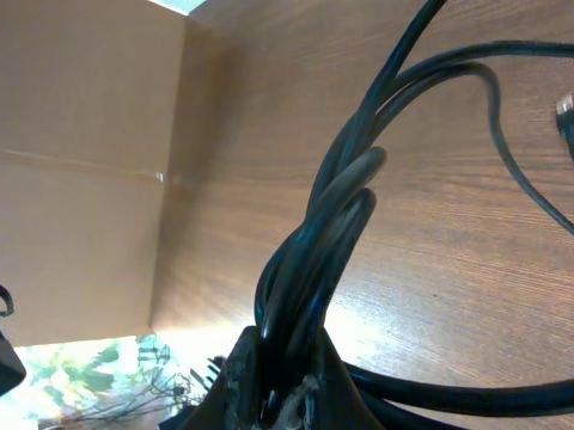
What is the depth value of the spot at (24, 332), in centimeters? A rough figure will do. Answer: 83 cm
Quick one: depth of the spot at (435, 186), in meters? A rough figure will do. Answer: 0.40 m
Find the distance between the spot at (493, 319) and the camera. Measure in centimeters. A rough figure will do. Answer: 34 cm
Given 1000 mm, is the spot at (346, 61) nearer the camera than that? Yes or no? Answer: yes
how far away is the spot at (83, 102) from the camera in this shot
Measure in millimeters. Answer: 856 mm
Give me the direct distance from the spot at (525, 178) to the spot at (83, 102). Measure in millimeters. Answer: 870 mm
